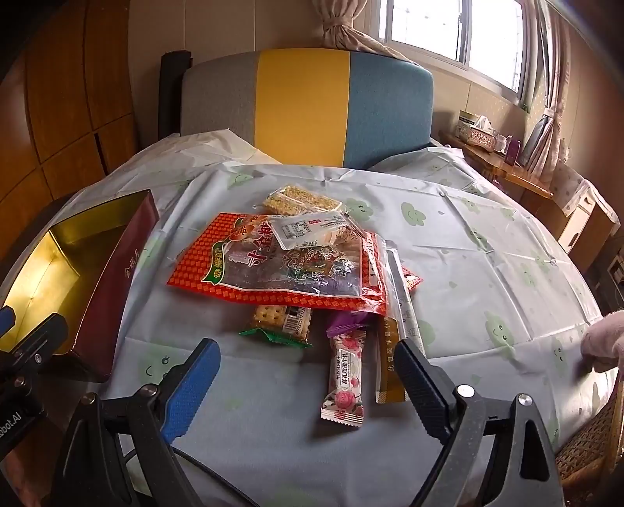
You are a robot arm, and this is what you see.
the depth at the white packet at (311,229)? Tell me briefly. I'd say 0.233 metres.
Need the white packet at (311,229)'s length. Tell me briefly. Estimated 0.076 metres.
